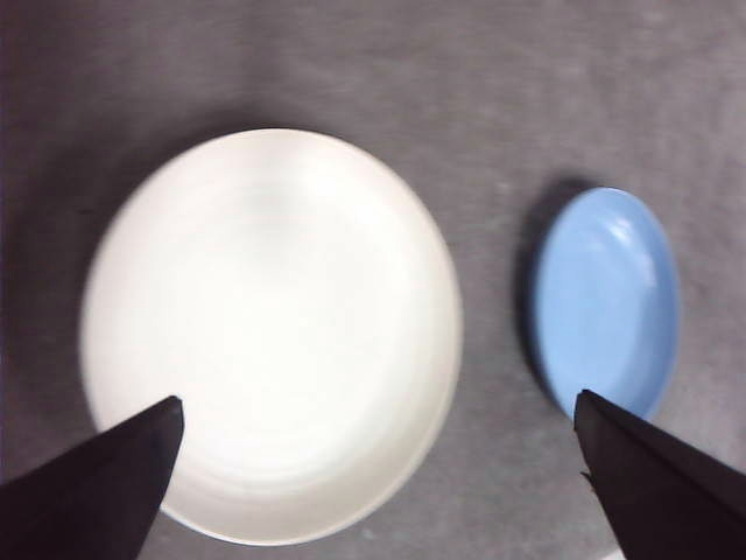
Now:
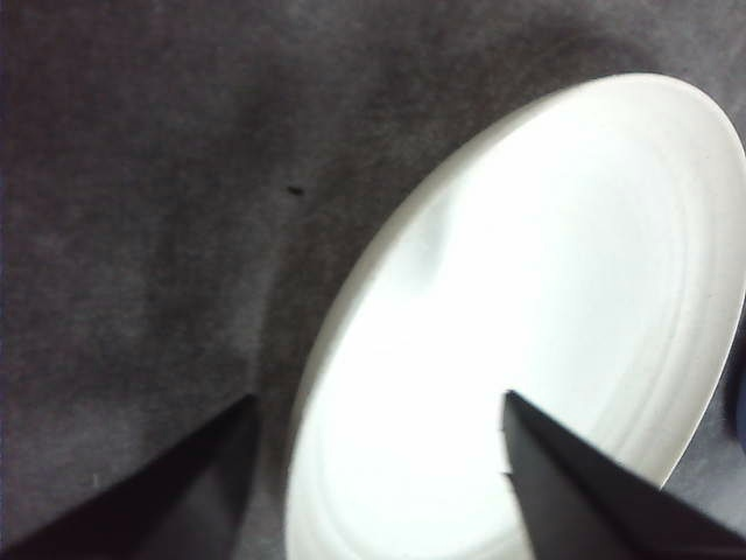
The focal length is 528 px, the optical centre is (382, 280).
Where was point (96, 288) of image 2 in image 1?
out of view
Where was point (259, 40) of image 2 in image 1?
[55, 135]
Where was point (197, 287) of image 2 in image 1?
[33, 261]
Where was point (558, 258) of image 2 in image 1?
[297, 247]
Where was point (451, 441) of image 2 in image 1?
[246, 377]
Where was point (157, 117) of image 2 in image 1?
[3, 173]
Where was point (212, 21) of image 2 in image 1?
[29, 129]
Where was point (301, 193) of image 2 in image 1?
[92, 208]
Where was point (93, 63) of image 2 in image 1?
out of view
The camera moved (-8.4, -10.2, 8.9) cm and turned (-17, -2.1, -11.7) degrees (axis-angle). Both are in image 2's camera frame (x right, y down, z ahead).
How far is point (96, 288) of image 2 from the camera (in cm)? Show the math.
Match in image 1: out of view, so can't triangulate
Depth by eye: about 10.9 cm
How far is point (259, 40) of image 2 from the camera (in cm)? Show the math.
Match in image 1: (55, 135)
Lens distortion: small
Corrected for the turn = (55, 135) rotated by (17, 2.1, 11.7) degrees = (89, -123)
Parallax in x = 89 - 259 = -170 px
Pixels from centre = 89 - 382 = -293 px
Depth = (focal length * move right - pixels from centre * move ahead) / parallax = (528 * (-8.4) - (-293) * 8.9) / (-170) = (-4435.2 - (-2607.7)) / (-170) = -1827.5 / (-170) = 10.8 cm
